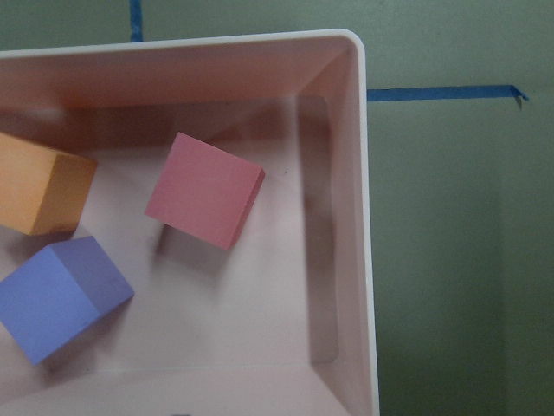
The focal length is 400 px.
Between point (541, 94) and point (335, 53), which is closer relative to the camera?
point (335, 53)

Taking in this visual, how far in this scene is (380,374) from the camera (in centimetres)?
33.4

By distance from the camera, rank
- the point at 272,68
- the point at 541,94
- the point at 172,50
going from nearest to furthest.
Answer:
the point at 172,50, the point at 272,68, the point at 541,94

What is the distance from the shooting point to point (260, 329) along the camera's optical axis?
13.16 inches

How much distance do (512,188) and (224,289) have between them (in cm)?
25.2

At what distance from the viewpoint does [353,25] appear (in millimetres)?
330

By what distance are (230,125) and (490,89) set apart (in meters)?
0.215

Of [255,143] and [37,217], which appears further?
[255,143]

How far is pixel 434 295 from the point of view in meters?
0.332

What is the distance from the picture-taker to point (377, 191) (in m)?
0.332

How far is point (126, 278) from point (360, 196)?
214 millimetres

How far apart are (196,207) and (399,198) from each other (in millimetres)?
167

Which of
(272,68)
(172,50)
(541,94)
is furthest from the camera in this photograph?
(541,94)

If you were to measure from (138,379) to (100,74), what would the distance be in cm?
23.7

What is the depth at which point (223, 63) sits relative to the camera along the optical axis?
10.24 inches

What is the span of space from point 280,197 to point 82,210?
0.546 ft

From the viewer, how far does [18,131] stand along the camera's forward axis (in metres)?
0.337

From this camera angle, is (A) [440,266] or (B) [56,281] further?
(A) [440,266]

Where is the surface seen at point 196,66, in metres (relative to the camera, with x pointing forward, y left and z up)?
(0.263, 0.053, 0.092)

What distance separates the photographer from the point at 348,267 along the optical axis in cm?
28.0

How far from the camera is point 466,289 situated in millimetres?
331

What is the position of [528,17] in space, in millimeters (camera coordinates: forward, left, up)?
(326, -205, 155)

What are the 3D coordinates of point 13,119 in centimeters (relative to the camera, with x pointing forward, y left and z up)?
(33.7, 22.3, 7.4)
